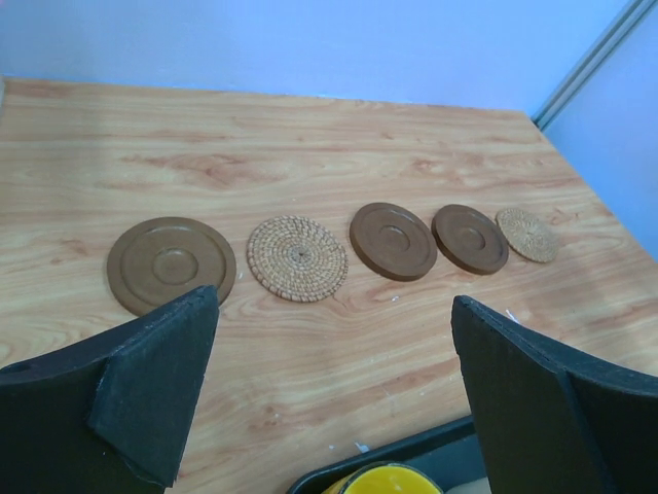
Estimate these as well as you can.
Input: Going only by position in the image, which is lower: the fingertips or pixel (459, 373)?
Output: pixel (459, 373)
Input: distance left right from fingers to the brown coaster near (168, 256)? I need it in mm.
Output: 156 millimeters left
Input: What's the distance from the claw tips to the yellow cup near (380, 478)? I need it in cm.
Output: approx. 15.9 centimeters
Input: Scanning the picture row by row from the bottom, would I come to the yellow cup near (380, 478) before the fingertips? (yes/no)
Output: yes
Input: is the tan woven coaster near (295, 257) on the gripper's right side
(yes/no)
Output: no
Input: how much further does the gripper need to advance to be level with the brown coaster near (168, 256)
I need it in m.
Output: approx. 0.147 meters
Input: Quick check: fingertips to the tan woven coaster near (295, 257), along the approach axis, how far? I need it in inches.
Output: approx. 7.1 inches
